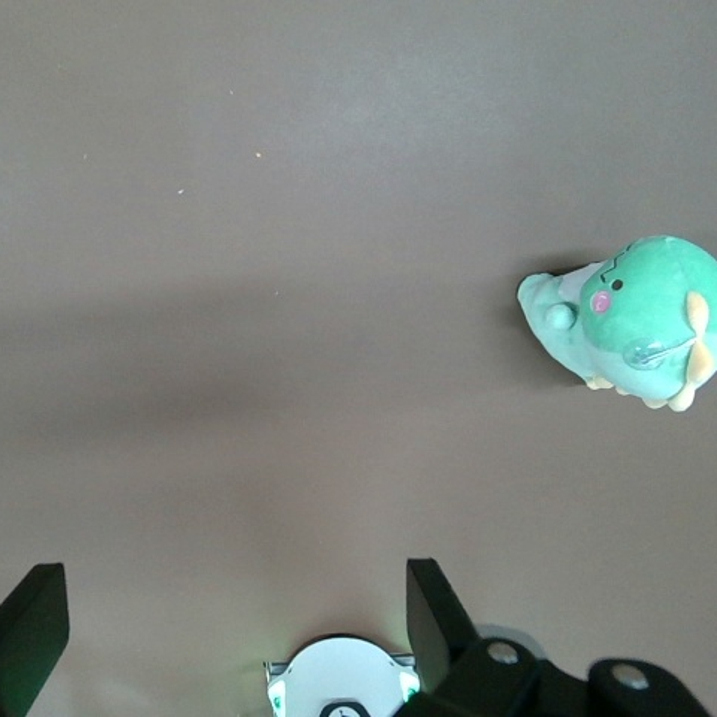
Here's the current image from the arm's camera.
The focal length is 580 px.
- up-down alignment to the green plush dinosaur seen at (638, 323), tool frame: Up 6 cm
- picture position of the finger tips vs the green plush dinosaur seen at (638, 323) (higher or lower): Lower
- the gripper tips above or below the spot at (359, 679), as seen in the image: Above
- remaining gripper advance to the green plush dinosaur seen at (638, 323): 26 cm
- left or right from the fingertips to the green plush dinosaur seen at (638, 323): Right
